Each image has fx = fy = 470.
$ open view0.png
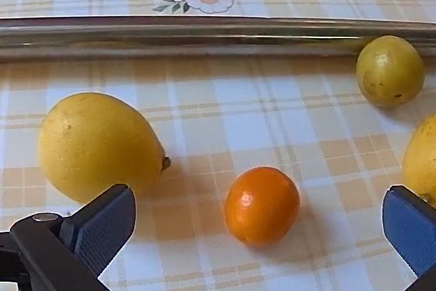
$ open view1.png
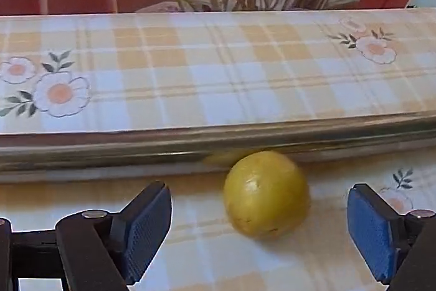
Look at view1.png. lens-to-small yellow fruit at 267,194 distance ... 9.1 inches
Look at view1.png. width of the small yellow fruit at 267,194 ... 1.8 inches
